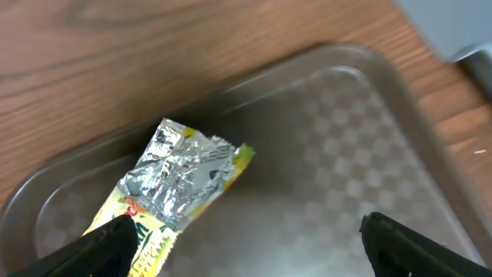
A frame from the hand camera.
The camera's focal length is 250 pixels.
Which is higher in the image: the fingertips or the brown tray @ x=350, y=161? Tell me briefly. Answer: In the image, the brown tray @ x=350, y=161 appears higher than the fingertips.
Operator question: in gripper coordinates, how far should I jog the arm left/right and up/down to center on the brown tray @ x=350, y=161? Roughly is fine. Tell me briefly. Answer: Shift 8 centimetres right and 3 centimetres down.
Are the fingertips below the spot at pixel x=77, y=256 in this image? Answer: No.
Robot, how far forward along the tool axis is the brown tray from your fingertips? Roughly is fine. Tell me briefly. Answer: The brown tray: 9 centimetres.
